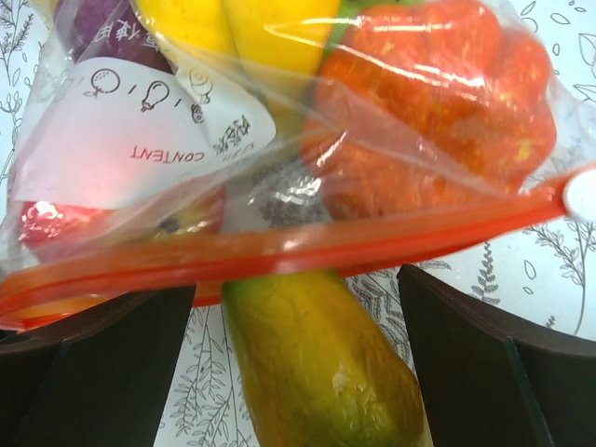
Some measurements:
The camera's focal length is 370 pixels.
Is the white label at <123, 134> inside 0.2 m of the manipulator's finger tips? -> yes
